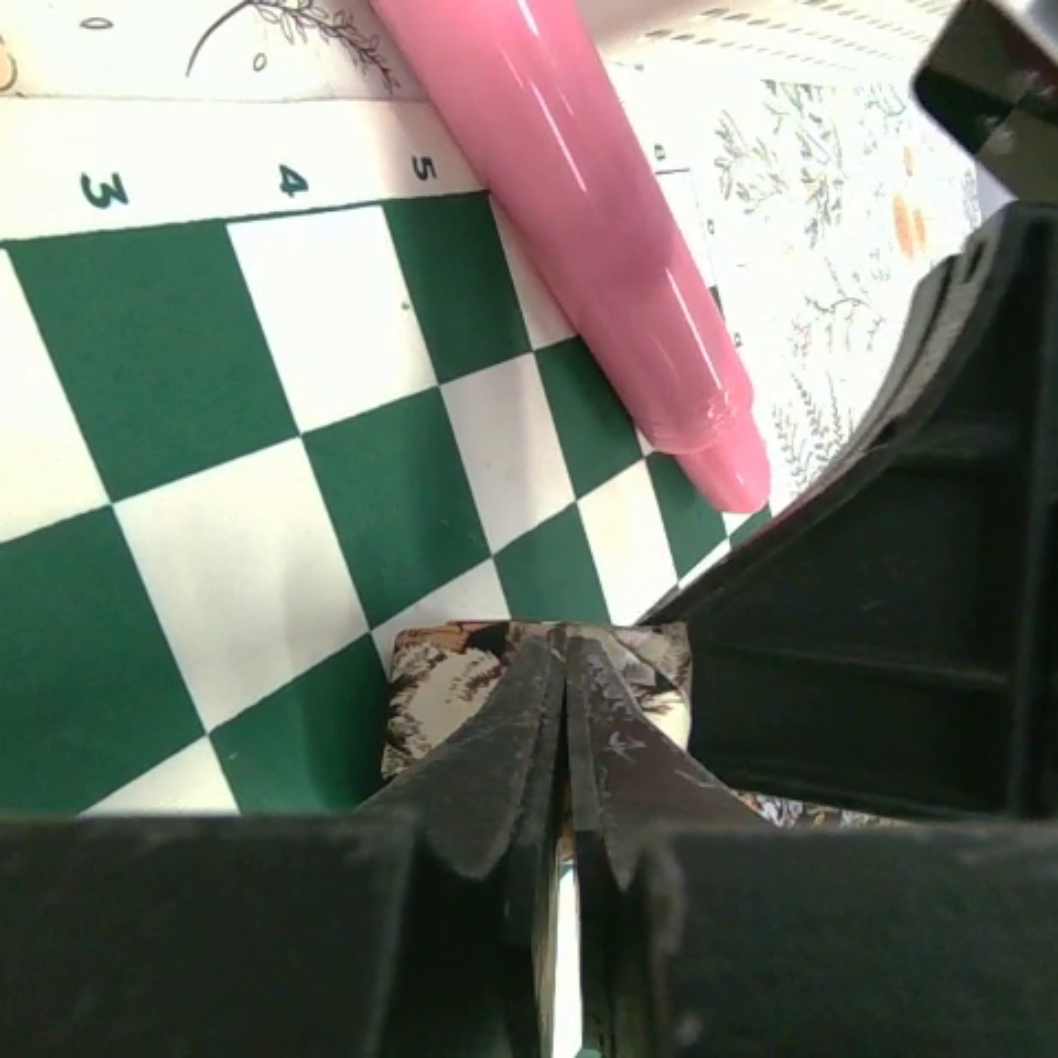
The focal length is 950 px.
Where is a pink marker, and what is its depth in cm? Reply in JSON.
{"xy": [505, 56], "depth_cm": 17.9}
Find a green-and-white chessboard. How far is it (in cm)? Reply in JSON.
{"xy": [128, 408], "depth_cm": 13.8}
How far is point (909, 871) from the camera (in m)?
0.032
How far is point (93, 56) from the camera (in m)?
0.139
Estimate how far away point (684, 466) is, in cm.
26.2
